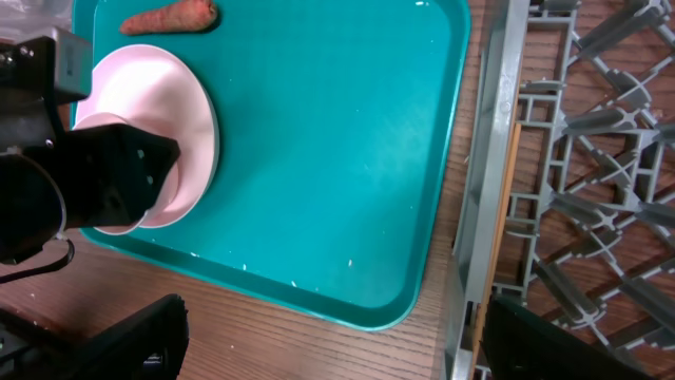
<question>Relative to the orange carrot stick @ (169, 17), does the thin wooden stick @ (504, 201) belong to the foreground or the background of the shot?
A: the foreground B: the background</question>
<answer>A: the foreground</answer>
<question>If the gripper were lined up over the thin wooden stick @ (504, 201) but meant to reach the orange carrot stick @ (169, 17), which way should it shift in the image, right or left?
A: right B: left</question>
<answer>B: left</answer>
<question>To move the thin wooden stick @ (504, 201) away from the middle of the image, do I slide it left or right?
A: left B: right</question>
<answer>B: right</answer>
<question>If the camera focused exactly on the thin wooden stick @ (504, 201), would the orange carrot stick @ (169, 17) be blurred because it lies in front of the focus or behind the focus?
A: in front of the focus B: behind the focus</question>
<answer>B: behind the focus</answer>
<question>Of left or right, which half of the picture lacks the orange carrot stick @ (169, 17)?
A: left B: right</question>
<answer>B: right</answer>
